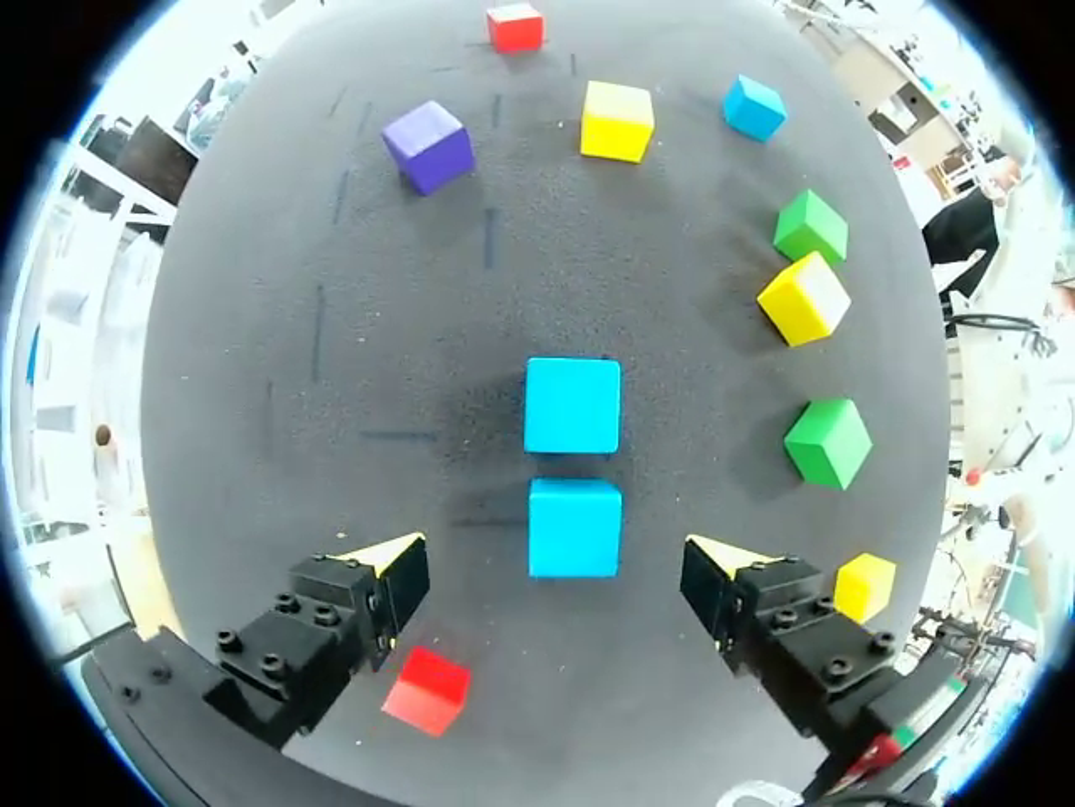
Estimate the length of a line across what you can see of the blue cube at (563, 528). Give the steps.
True span ≈ 3.0 cm
Edges: (529, 528), (620, 528)
Apparent span = 620 - 529 = 91 px
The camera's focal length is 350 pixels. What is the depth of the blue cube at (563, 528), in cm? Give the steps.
Distance = focal length · true span / apparent span = 350 · 3.0 / 91 = 11.5 cm
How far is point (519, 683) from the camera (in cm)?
13.8
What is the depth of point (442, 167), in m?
0.128
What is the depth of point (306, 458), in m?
0.136
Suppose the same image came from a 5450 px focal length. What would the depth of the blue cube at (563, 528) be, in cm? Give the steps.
Distance = focal length · true span / apparent span = 5450 · 3.0 / 91 = 179.7 cm
